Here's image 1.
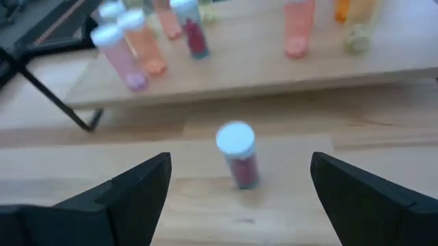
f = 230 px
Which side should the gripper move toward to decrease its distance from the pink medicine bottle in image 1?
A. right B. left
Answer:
B. left
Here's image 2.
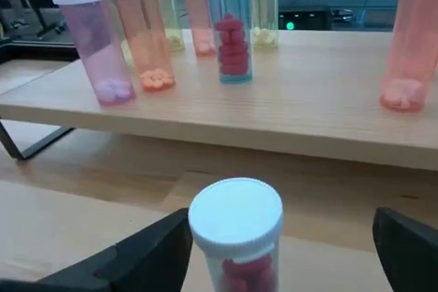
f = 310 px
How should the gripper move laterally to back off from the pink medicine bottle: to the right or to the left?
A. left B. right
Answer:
A. left
